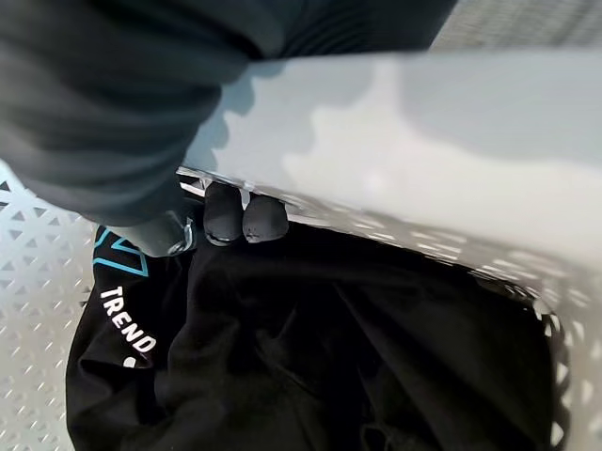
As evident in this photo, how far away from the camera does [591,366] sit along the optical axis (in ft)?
0.232

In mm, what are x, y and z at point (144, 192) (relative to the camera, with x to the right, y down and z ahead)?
(-35, -12, 74)

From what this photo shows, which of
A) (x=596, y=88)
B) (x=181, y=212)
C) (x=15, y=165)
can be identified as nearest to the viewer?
(x=596, y=88)

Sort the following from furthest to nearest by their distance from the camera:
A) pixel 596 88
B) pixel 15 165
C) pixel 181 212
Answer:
pixel 181 212
pixel 15 165
pixel 596 88

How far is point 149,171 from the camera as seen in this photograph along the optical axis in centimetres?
7.0

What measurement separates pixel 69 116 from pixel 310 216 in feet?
0.260

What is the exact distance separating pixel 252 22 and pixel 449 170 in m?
0.040

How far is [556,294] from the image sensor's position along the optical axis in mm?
86

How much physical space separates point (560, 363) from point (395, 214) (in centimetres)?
8.1

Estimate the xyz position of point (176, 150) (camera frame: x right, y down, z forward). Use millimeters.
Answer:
(-26, -21, 71)

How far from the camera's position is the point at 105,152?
62 mm

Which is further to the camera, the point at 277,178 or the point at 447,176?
the point at 277,178

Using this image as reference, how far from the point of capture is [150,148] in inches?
2.54

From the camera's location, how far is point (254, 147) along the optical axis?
0.224 feet

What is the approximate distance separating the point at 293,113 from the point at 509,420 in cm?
11.5

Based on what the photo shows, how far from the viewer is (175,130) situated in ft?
0.202

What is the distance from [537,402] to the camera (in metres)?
0.094

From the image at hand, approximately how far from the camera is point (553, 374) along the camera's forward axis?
0.095 metres

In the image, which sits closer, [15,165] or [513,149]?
[513,149]

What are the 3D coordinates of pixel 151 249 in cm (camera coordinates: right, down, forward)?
(-4.3, 0.3, 9.4)

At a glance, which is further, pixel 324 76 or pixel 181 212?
pixel 181 212

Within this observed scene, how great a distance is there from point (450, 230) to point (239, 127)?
0.050 metres

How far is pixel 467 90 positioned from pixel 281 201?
0.067 meters
